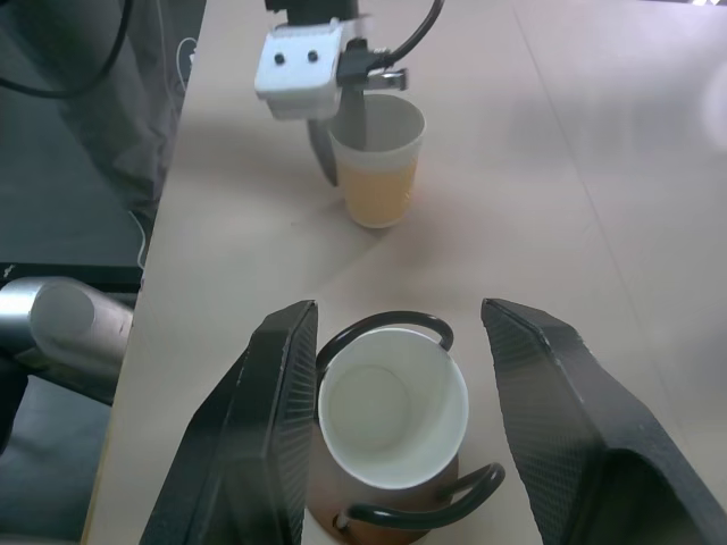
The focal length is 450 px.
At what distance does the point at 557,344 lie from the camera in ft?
0.243

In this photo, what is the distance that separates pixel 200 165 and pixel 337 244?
15.3 centimetres

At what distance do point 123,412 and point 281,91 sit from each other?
229 millimetres

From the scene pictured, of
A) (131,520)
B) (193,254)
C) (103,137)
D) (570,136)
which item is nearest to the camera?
(131,520)

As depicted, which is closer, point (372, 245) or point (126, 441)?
point (126, 441)

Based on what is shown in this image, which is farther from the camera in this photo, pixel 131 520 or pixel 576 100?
pixel 576 100

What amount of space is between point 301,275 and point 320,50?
0.569 ft

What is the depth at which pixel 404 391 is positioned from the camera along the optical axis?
0.311m

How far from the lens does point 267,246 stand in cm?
36.7

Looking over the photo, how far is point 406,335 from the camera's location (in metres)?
0.228

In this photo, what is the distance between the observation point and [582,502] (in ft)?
0.211

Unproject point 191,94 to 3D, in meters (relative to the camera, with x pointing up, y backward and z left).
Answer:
(0.184, -0.461, 0.171)

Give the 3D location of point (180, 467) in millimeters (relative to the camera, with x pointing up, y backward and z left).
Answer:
(-27, -62, 25)

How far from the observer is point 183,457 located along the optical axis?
0.206 ft

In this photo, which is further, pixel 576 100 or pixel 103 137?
pixel 103 137

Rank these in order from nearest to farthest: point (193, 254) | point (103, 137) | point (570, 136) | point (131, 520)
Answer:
point (131, 520) < point (193, 254) < point (570, 136) < point (103, 137)

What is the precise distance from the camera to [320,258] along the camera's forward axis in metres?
0.366

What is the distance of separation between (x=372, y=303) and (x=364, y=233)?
6.6 centimetres

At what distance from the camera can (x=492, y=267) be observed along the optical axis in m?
0.377

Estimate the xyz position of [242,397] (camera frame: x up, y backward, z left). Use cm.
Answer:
(-1.9, -6.8, 1.7)

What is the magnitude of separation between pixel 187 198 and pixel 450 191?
0.770 ft

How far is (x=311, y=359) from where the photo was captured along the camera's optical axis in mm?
91

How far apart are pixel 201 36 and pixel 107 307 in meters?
0.325
